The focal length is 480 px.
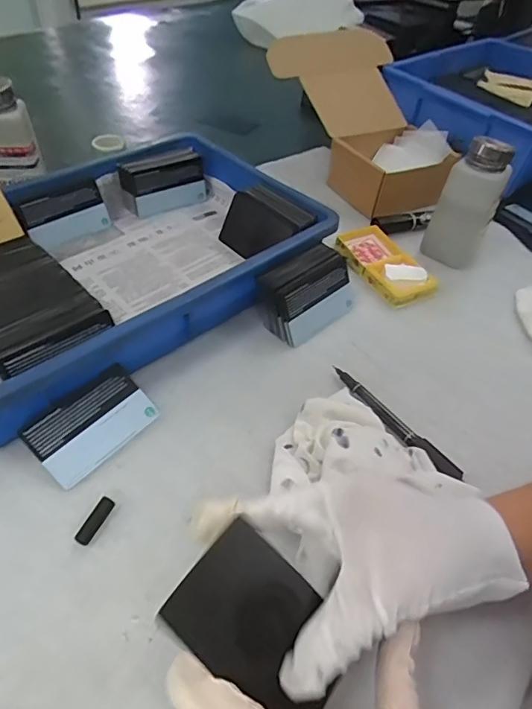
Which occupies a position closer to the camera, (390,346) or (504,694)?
(504,694)

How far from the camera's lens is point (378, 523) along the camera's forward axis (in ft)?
0.75

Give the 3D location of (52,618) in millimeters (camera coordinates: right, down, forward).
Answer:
(-122, 151, 272)

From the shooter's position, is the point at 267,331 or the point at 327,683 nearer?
the point at 327,683

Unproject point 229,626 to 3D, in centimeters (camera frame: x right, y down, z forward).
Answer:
(-1.5, 11.4, 20.0)

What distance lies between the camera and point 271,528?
236 mm

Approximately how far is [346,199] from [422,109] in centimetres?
17.7

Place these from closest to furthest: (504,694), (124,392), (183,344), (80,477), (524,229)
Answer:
1. (504,694)
2. (80,477)
3. (124,392)
4. (183,344)
5. (524,229)

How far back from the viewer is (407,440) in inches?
14.24

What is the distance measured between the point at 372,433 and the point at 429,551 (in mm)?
132

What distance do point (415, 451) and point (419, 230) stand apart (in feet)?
1.02

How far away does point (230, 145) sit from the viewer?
726 mm

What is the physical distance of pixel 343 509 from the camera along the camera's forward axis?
231mm

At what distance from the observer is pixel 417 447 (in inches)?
13.75

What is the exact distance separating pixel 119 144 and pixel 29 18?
3.233 ft

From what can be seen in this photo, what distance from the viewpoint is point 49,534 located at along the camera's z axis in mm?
302

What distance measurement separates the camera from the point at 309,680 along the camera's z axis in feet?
0.65

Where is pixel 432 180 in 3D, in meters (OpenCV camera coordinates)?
(0.195, -0.204, 0.558)

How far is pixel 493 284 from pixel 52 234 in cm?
46.7

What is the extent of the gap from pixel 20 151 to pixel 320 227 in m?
0.33

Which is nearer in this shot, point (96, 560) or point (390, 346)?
point (96, 560)

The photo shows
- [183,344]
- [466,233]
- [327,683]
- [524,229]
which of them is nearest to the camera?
[327,683]

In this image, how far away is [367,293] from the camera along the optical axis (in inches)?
18.80
